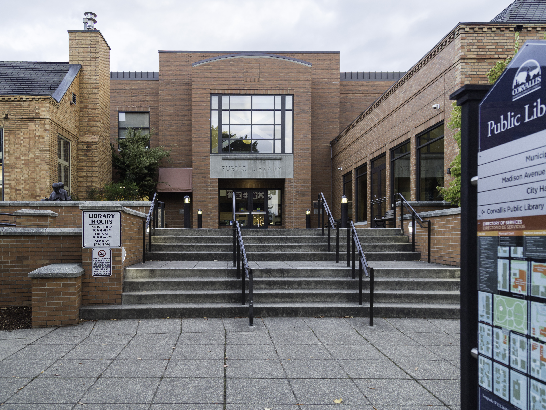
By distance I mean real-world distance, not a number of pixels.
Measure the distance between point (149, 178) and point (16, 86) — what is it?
275 inches

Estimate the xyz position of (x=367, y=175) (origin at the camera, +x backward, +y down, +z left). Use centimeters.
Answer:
(-1679, -134, -424)

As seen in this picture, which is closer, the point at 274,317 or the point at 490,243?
the point at 490,243

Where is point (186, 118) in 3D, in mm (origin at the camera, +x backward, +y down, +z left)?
(-21946, -5124, 5121)

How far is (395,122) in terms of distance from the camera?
46.1ft

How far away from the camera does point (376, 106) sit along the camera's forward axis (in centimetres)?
1580

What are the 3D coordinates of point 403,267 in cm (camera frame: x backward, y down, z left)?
(-769, 128, -268)

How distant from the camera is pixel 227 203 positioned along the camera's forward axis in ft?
66.6

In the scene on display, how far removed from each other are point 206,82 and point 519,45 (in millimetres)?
13826

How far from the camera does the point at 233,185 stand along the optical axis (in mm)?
20147

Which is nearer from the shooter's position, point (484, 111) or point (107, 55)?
point (484, 111)

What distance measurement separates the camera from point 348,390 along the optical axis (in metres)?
3.61

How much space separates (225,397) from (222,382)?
0.31 metres

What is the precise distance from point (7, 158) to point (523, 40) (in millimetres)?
17653

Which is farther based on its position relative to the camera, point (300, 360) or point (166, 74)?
point (166, 74)

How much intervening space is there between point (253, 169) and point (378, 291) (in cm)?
1306

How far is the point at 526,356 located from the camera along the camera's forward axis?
1713 millimetres

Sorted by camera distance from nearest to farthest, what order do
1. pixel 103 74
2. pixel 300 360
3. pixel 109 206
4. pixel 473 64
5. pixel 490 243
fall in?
pixel 490 243
pixel 300 360
pixel 109 206
pixel 473 64
pixel 103 74

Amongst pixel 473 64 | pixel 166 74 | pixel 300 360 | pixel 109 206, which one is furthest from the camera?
pixel 166 74

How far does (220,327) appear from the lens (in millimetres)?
5583

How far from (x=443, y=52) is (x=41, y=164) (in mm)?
14700

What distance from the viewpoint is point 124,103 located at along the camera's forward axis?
73.5 feet

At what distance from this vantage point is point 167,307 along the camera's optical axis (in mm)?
6083
